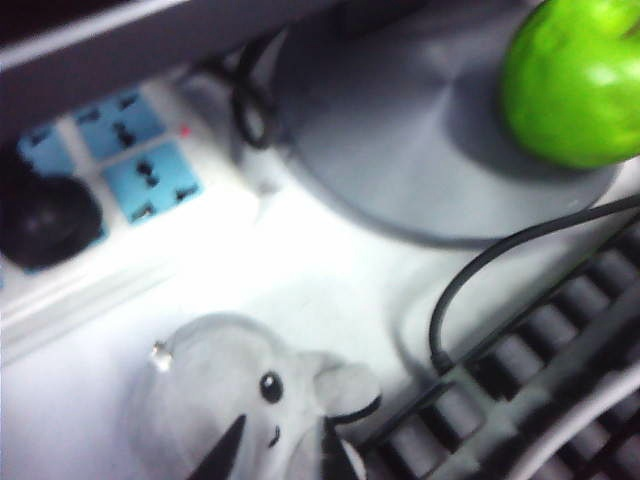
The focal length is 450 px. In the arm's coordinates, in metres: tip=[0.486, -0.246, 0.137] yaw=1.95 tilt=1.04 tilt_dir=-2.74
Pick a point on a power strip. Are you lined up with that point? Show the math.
Power strip: at (110, 181)
Going straight down, the gripper lands at: (300, 448)
Offset right in the picture ≈ -0.088 m
Offset up in the picture ≈ 0.105 m
Picture right, in the arm's axes = (cos(yaw), sin(yaw)) = (cos(1.95), sin(1.95)) = (-0.370, 0.929)
Picture up, in the arm's axes = (-sin(yaw), cos(yaw)) = (-0.929, -0.370)
Move = offset right × picture right + offset up × picture up = -0.088 × (-0.370, 0.929) + 0.105 × (-0.929, -0.370) = (-0.065, -0.121) m
New position = tip + move = (0.486, -0.246) + (-0.065, -0.121) = (0.421, -0.367) m
Distance to move = √((-0.065)² + (-0.121)²) = 0.137 m
Lined up (within 0.02 m)? 0.137 ≥ 0.02, so no
